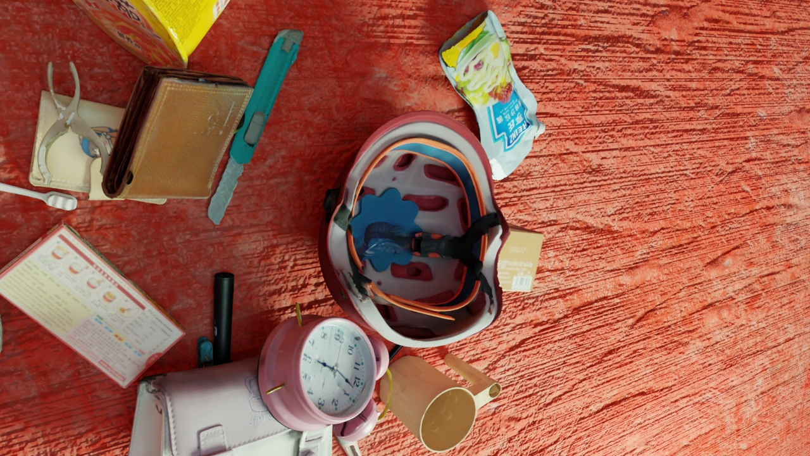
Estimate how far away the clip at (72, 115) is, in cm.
48.6
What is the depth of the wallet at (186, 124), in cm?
49.1
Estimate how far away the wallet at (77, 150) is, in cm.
52.1
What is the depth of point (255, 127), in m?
0.58
